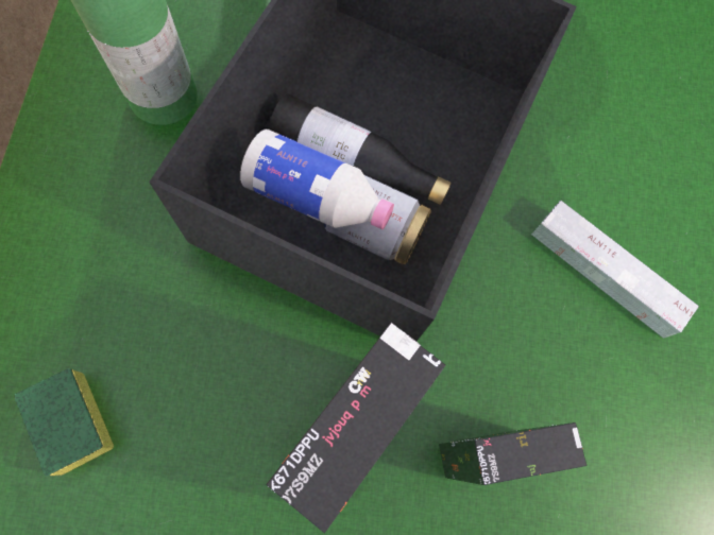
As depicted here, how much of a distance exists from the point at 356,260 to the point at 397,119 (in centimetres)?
20.7

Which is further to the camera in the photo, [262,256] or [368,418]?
[262,256]

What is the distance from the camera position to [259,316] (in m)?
0.715

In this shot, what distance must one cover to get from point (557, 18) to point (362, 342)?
0.438 m

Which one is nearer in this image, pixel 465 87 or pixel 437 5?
pixel 437 5

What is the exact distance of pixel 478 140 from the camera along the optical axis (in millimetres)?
798

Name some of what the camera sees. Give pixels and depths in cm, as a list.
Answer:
- sponge (63, 421): 63.1 cm
- bottle (353, 147): 72.0 cm
- box (615, 271): 71.3 cm

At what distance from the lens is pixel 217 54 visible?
82.0 cm

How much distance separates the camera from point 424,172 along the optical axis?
28.81 inches

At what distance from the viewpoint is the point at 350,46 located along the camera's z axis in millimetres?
832

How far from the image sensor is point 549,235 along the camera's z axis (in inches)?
28.91

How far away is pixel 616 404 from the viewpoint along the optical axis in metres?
0.704

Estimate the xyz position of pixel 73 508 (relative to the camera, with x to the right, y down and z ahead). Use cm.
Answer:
(-30.0, 25.6, 64.3)

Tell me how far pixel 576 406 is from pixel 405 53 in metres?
0.517

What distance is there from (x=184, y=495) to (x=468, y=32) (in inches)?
25.63

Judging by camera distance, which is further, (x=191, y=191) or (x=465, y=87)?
(x=465, y=87)

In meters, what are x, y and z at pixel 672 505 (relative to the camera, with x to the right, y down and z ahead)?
(0.358, 0.271, 0.673)

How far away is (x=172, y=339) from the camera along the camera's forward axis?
70.2 cm
